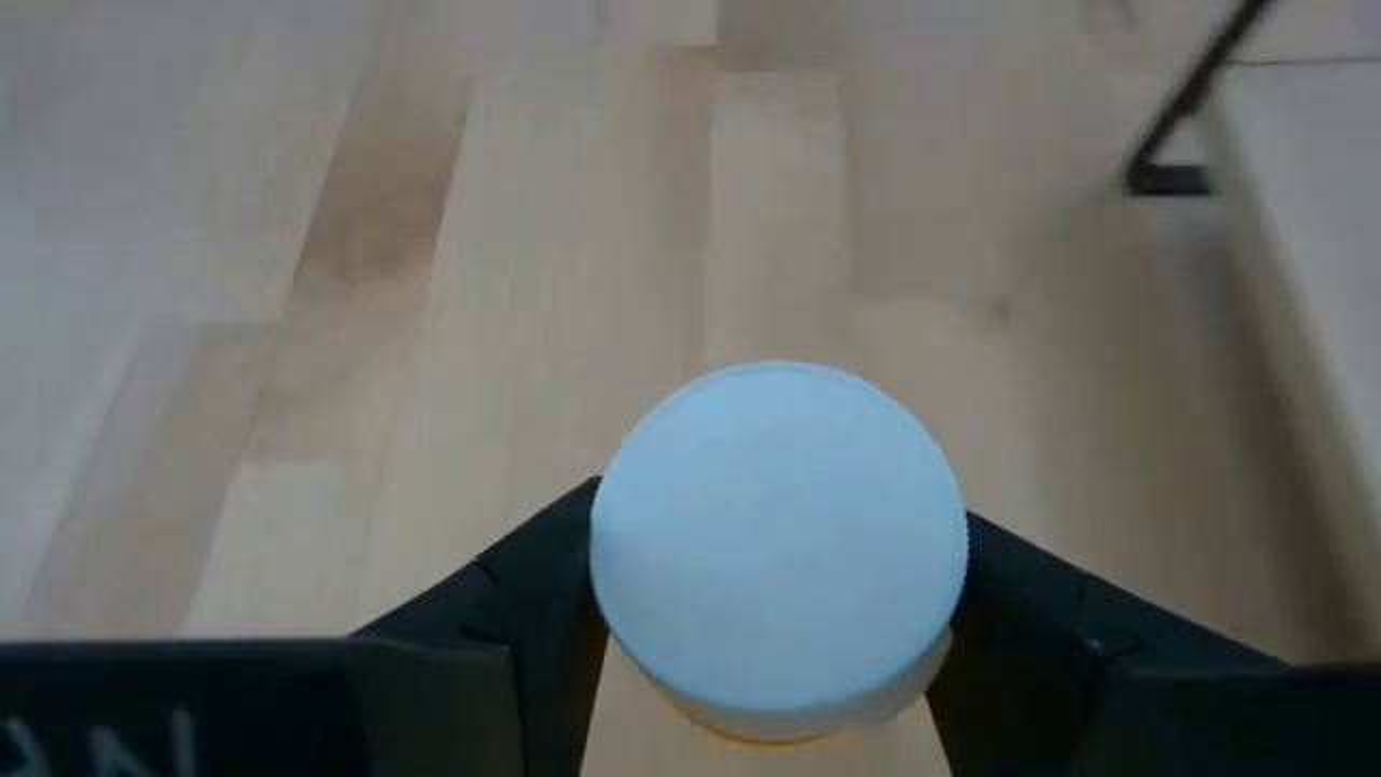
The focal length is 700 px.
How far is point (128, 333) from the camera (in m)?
0.23
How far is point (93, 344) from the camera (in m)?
0.23
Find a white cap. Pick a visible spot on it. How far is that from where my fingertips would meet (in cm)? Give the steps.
Where the fingertips would meet: pixel (761, 518), depth ~ 11.0 cm
White cap: pixel (780, 538), depth ~ 8.0 cm
Ahead = object depth - fingertip depth = 8.0 - 11.0 = -3.0 cm
Right of the fingertips ~ -0.1 cm
Down from the fingertips ~ -0.3 cm
Distance = sqrt(ahead**2 + right**2 + down**2) = sqrt((-3.0)**2 + (-0.1)**2 + (-0.3)**2) = 3.0 cm
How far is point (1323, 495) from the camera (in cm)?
15.4
